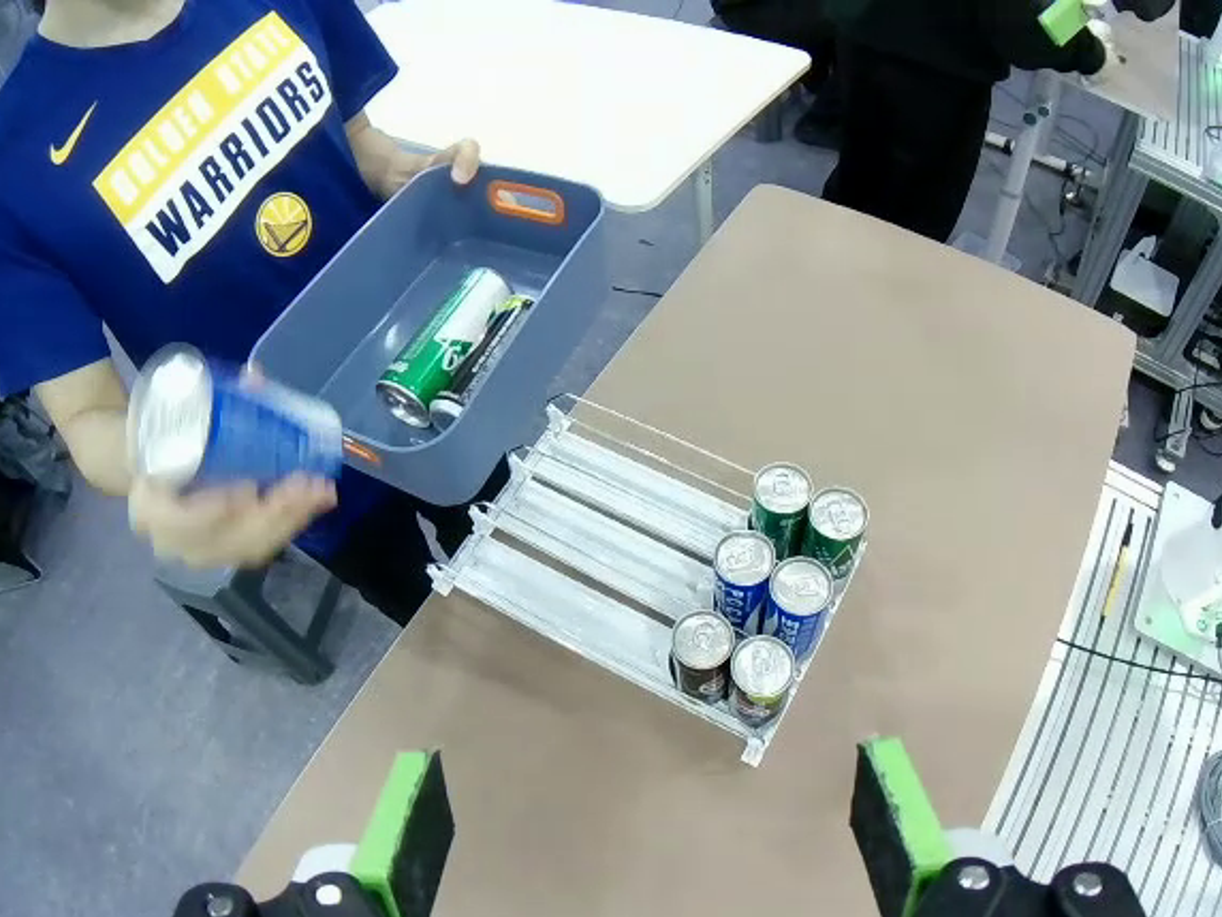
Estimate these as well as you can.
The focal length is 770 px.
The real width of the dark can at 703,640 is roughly 4.5 cm.
